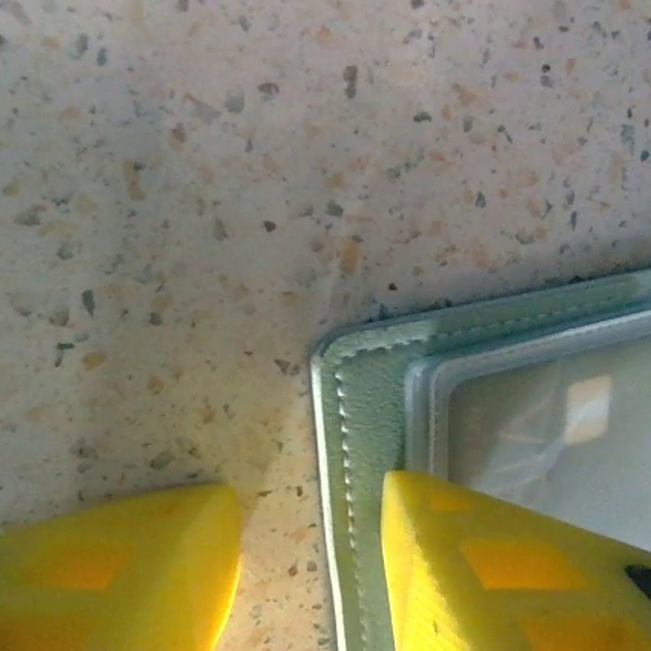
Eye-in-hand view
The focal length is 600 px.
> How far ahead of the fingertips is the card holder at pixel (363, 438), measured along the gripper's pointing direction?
0.5 centimeters along the approach axis.
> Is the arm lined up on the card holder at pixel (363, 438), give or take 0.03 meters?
Yes
